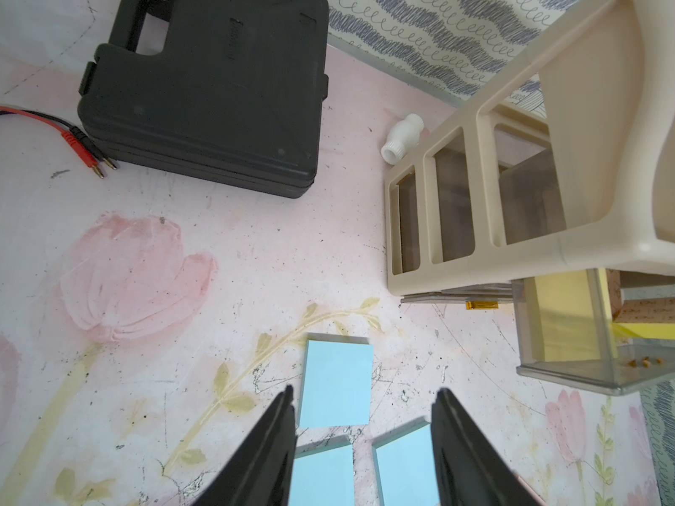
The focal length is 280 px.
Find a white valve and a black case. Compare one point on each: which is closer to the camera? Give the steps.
White valve: at (405, 134), depth ~ 38.8 cm
Black case: at (211, 109), depth ~ 24.8 cm
Comparison: 24.8 < 38.8
Closer to the camera: black case
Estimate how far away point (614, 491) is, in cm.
47.7
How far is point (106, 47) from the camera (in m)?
0.223
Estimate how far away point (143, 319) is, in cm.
24.8
